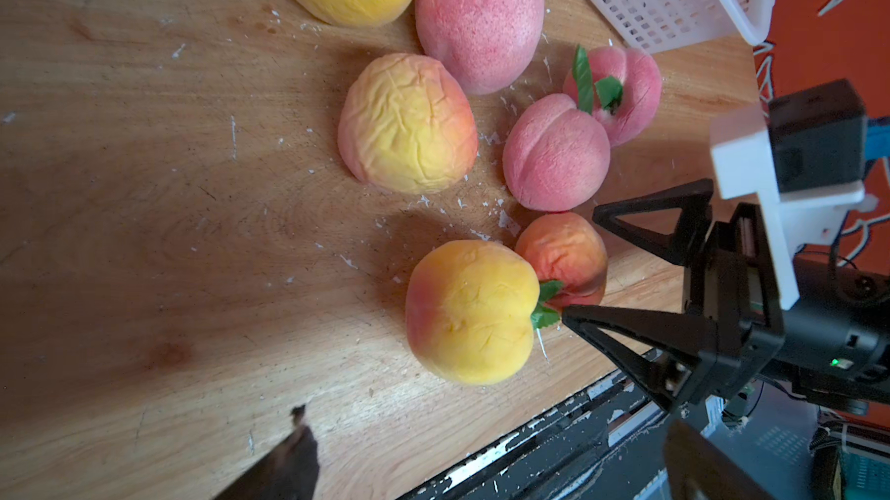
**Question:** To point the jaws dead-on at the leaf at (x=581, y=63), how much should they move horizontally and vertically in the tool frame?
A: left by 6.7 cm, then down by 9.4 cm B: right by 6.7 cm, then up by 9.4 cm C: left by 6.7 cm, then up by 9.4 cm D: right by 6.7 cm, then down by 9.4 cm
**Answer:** B

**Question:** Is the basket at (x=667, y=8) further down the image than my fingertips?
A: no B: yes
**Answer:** A

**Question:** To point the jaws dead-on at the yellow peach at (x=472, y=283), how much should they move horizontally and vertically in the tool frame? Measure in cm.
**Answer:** left by 0.3 cm, then up by 0.2 cm

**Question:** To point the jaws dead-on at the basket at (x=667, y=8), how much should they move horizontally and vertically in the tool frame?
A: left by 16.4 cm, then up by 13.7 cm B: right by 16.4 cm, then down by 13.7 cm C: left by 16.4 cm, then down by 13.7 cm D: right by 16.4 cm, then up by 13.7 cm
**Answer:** D

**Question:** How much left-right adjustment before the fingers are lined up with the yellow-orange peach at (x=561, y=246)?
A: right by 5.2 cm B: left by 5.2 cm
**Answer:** A

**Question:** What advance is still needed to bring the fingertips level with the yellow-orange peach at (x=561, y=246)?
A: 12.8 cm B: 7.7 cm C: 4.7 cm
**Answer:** A

